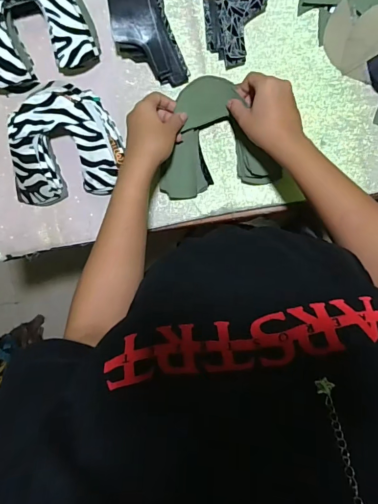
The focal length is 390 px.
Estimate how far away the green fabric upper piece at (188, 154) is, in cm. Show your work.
Edge pixels: (197, 78), (196, 196)
Actual size ≈ 16.4 cm
Size in the image = √((197 - 196)² + (196 - 78)²) = 118 px
Distance = focal length × actual size / size in the image = 390 × 16.4 / 118 = 54.2 cm
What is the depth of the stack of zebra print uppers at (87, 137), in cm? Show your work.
Edge pixels: (52, 81), (52, 204)
Actual size ≈ 18.0 cm
Size in the image = 204 - 81 = 123 px
Distance = focal length × actual size / size in the image = 390 × 18.0 / 123 = 57.1 cm
